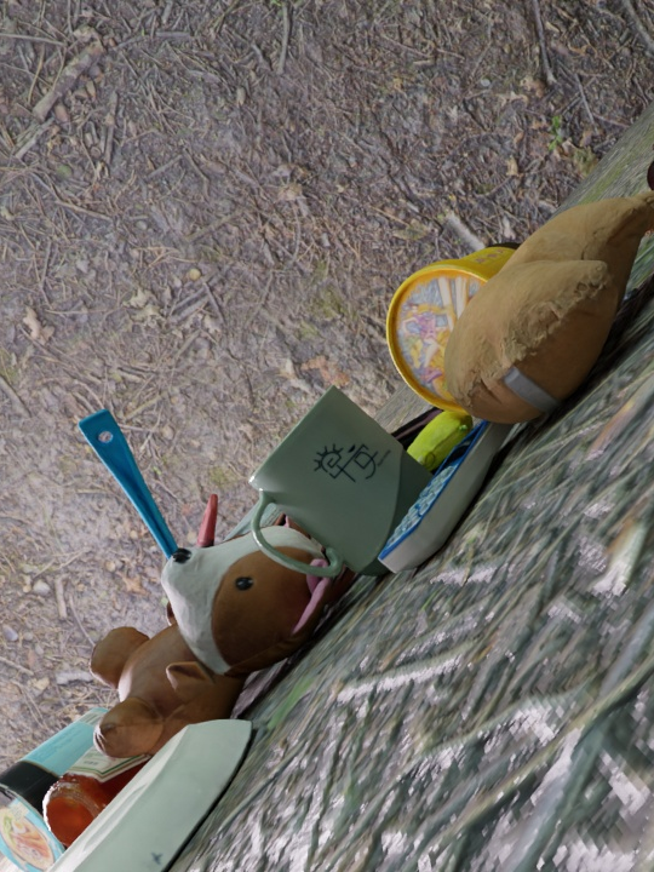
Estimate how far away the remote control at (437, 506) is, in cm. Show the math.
Opposite edges: (497, 423), (395, 572)
Real size across the view ≈ 10.7 cm
Size in the image = √((497 - 395)² + (572 - 423)²) = 181 px
Focal length ≈ 1110 px
Depth = focal length × real size / size in the image = 1110 × 10.7 / 181 = 65.6 cm
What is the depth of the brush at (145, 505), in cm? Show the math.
Opposite edges: (92, 412), (226, 670)
Real size across the view ≈ 22.6 cm
Size in the image = √((226 - 92)² + (670 - 412)²) = 291 px
Depth = focal length × real size / size in the image = 1110 × 22.6 / 291 = 86.2 cm
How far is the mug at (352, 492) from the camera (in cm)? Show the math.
Opposite edges: (261, 464), (387, 571)
Real size across the view ≈ 10.7 cm
Size in the image = √((387 - 261)² + (571 - 464)²) = 165 px
Depth = focal length × real size / size in the image = 1110 × 10.7 / 165 = 72.0 cm
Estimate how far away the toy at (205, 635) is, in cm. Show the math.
Opposite edges: (95, 747), (312, 540)
Real size across the view ≈ 21.1 cm
Size in the image = √((312 - 95)² + (747 - 540)²) = 300 px
Depth = focal length × real size / size in the image = 1110 × 21.1 / 300 = 78.1 cm
